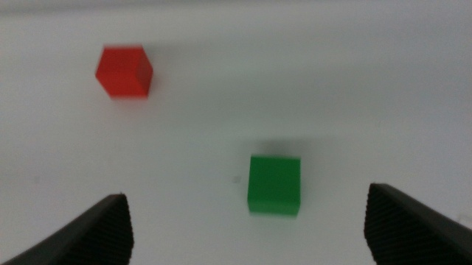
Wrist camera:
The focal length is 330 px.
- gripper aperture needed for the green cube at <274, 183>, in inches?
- around 1.8 inches
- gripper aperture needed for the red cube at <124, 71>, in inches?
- around 2.9 inches
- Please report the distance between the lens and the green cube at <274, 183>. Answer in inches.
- around 12.0 inches
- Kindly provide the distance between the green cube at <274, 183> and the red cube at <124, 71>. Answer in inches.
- around 8.7 inches
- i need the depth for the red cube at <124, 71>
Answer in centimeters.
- around 39.0 centimeters
